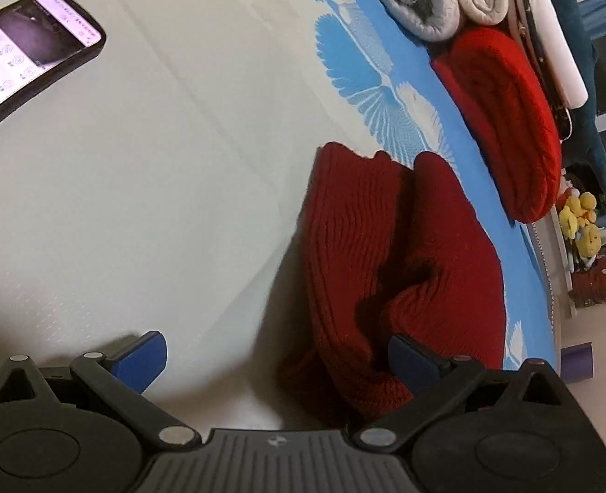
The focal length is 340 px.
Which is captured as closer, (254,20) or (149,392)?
(149,392)

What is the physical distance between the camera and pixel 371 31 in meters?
0.53

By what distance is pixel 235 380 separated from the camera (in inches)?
7.81

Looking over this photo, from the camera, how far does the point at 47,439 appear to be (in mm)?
46

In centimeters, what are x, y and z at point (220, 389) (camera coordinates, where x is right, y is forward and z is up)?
(-4.8, 18.9, -8.5)

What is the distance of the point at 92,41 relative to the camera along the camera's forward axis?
0.553 feet

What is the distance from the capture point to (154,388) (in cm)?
16.2

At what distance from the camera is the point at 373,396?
0.633 feet

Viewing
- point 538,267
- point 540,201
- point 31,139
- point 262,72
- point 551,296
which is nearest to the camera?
point 31,139

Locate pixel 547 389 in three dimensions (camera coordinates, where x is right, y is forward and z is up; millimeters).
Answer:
(71, 73, -40)

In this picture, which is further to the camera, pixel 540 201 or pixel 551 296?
pixel 551 296

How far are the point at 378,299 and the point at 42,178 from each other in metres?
0.23

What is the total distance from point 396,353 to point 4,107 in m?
0.24

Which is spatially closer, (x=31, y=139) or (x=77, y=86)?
(x=31, y=139)

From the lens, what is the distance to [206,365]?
0.616ft

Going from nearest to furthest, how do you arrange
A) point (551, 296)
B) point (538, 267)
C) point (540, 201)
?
point (540, 201) → point (538, 267) → point (551, 296)

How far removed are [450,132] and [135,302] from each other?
2.359 feet

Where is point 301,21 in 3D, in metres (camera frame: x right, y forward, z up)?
(0.003, 0.369, 0.285)

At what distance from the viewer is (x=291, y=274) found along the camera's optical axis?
0.25 m

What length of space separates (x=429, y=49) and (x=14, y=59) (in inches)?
37.52

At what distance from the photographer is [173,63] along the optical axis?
0.22 m

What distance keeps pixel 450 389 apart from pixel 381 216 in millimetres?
223

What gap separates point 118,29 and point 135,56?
30mm
